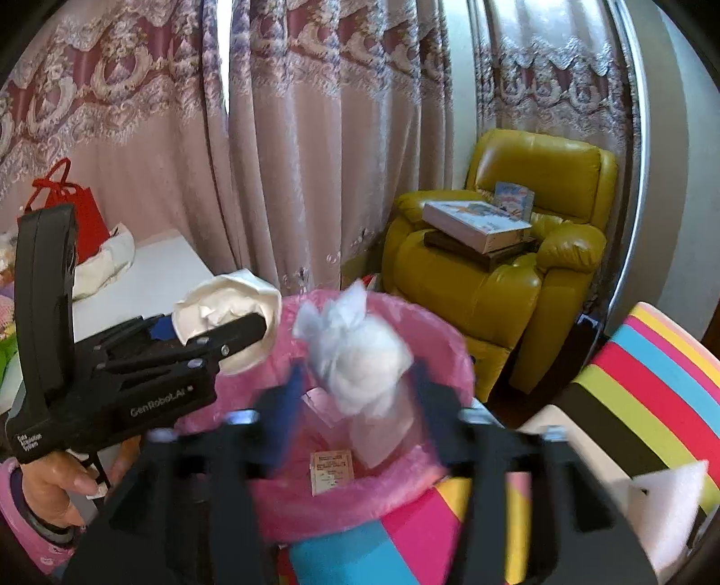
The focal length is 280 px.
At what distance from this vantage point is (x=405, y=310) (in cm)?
27.2

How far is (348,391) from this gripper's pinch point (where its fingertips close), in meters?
0.011

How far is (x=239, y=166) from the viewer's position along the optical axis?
0.708 m

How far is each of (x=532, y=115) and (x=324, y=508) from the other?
74.12 inches

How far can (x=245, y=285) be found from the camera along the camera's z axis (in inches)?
6.46

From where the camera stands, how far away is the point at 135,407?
77mm

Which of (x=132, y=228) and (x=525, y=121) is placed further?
(x=525, y=121)

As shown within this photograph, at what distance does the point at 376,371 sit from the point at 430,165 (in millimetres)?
1425

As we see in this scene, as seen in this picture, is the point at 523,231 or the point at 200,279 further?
the point at 523,231

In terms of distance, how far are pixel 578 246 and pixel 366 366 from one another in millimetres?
836

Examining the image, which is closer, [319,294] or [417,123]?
[319,294]

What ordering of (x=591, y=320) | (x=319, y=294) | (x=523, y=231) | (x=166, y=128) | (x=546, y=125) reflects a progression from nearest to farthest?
(x=319, y=294), (x=166, y=128), (x=523, y=231), (x=546, y=125), (x=591, y=320)

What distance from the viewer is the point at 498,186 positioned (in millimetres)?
1094

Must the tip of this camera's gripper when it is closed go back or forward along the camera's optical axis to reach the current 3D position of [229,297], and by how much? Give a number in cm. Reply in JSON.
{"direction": "forward", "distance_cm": 3.4}

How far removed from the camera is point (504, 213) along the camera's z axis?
1.021 meters

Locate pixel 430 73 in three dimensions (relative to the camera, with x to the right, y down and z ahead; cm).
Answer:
(35.5, -111.6, 102.6)

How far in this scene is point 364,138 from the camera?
103.9 cm

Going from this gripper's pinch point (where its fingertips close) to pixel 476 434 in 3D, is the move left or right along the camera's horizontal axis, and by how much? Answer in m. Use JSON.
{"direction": "right", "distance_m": 0.035}

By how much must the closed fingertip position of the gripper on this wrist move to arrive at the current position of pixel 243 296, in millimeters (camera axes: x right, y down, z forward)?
(-75, -37, 37)

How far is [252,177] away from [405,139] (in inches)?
31.55

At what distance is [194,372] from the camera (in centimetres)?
9.7

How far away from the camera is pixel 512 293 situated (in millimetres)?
763

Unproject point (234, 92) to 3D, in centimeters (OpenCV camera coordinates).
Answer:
(-36.3, -59.2, 58.4)

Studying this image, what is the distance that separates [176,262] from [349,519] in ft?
1.910

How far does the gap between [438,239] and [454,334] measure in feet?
2.638

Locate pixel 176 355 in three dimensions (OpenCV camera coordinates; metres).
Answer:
(-0.087, 0.028, 0.109)

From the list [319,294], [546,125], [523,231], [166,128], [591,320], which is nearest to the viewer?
[319,294]
